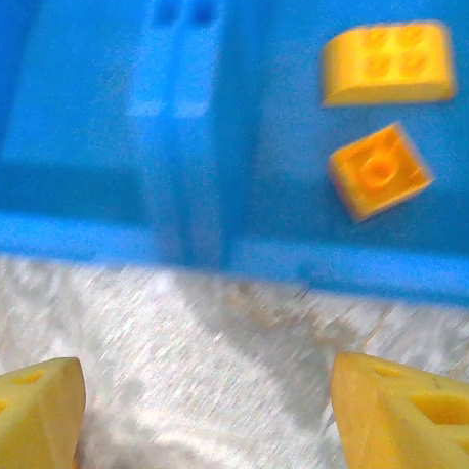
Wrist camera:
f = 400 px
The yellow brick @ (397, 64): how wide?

Best guess: 3.7 centimetres.

